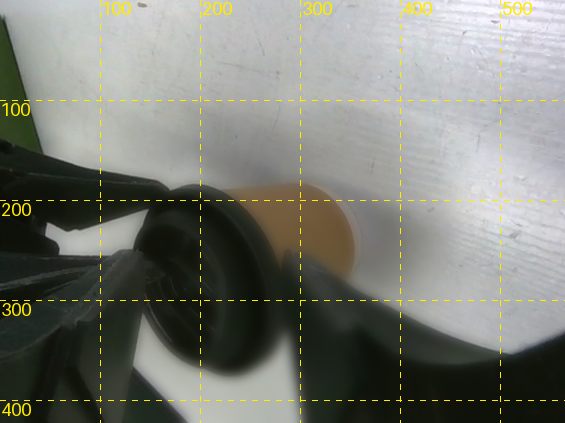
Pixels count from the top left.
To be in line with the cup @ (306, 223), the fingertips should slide 4.7 cm right.
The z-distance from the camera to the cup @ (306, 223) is 22.4 cm.
